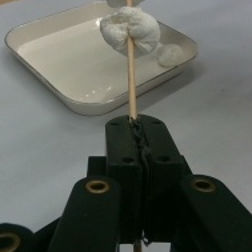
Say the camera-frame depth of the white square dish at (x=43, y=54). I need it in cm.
29.3 cm
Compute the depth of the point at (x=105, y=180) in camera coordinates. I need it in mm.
75 mm
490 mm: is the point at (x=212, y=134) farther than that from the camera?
nope
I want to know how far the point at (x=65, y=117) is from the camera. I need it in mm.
235 mm
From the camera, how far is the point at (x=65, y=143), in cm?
21.6 cm
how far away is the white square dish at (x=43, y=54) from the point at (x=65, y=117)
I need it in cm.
9.6 cm
